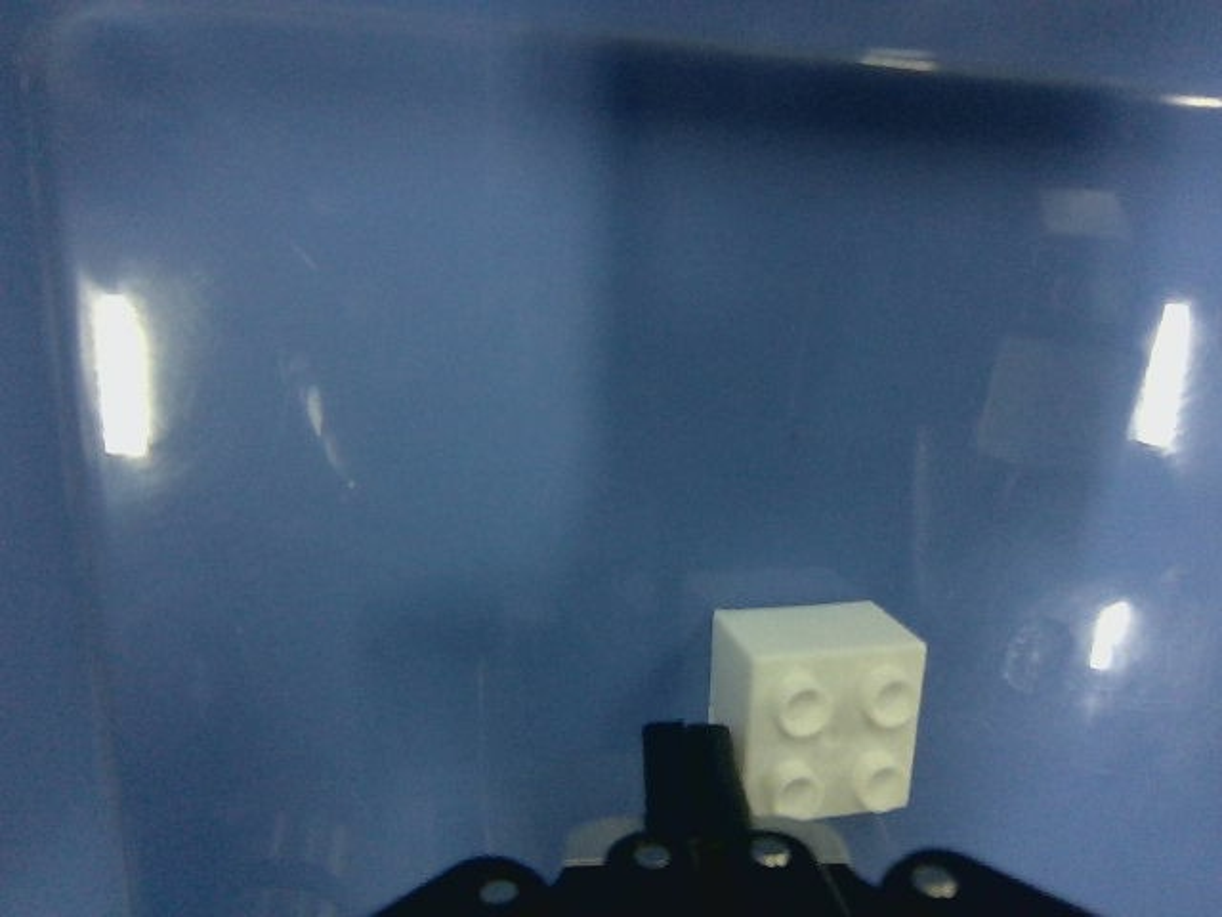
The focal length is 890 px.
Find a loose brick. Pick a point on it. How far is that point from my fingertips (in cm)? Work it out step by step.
Where the fingertips would meet: pixel (684, 779), depth ≈ 16.0 cm
Loose brick: pixel (821, 713), depth ≈ 14.6 cm
Forward = object depth - fingertip depth = 14.6 - 16.0 = -1.4 cm
Right of the fingertips ≈ 2.2 cm
Down from the fingertips ≈ -1.6 cm
Distance = √(forward² + right² + down²) = √((-1.4)² + 2.2² + (-1.6)²) = 3.1 cm
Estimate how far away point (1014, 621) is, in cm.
17.9
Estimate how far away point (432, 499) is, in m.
0.146
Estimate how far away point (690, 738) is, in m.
0.150
